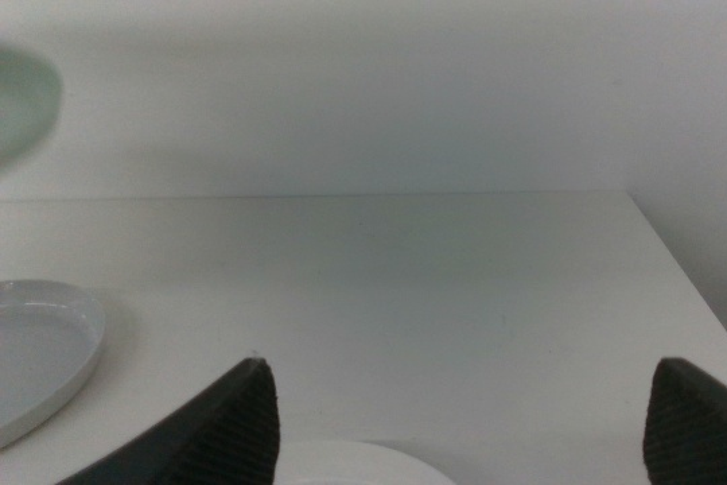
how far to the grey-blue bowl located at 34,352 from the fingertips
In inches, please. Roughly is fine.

15 in

